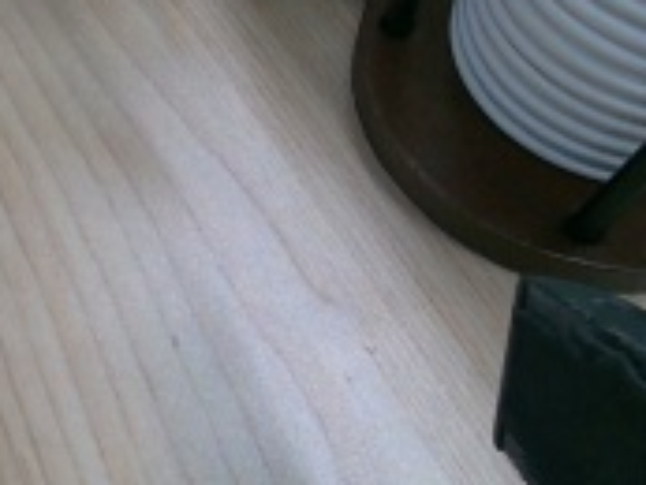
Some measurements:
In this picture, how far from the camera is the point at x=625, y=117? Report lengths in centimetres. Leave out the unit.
17.1

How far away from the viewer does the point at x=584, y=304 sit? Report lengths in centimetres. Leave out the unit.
9.6

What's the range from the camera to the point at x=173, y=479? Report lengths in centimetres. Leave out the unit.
15.5

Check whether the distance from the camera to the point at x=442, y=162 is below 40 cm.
yes

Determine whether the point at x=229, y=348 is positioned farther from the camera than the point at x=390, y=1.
no

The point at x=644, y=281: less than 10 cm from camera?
no

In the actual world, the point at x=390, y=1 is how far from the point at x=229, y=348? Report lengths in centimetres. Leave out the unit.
8.9

